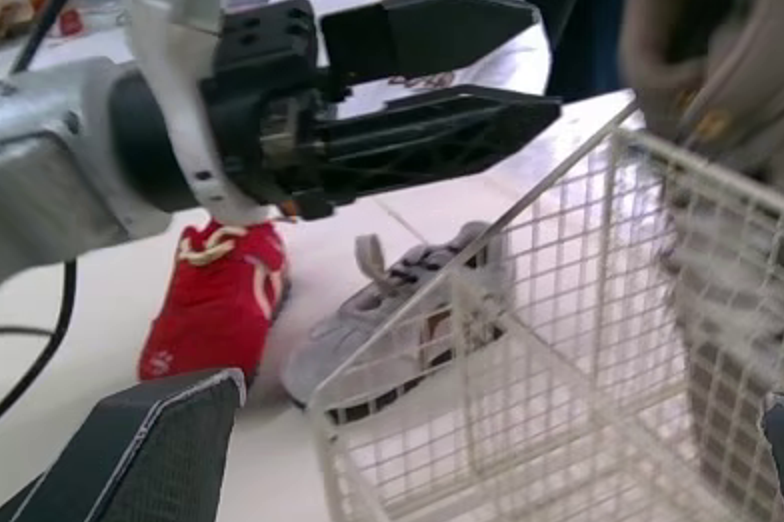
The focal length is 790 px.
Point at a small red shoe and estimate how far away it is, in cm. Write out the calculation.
Location: (227, 287)
Edges: (168, 288), (270, 323)
Size in the image = sqrt((270 - 168)**2 + (323 - 288)**2) = 108 px
Physical size ~ 6.5 cm
Depth = focal length * physical size / size in the image = 790 * 6.5 / 108 = 47.5 cm
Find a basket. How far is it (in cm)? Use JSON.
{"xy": [553, 481], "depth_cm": 38.4}
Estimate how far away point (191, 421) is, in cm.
8.5
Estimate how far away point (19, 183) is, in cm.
24.0
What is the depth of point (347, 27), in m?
0.27
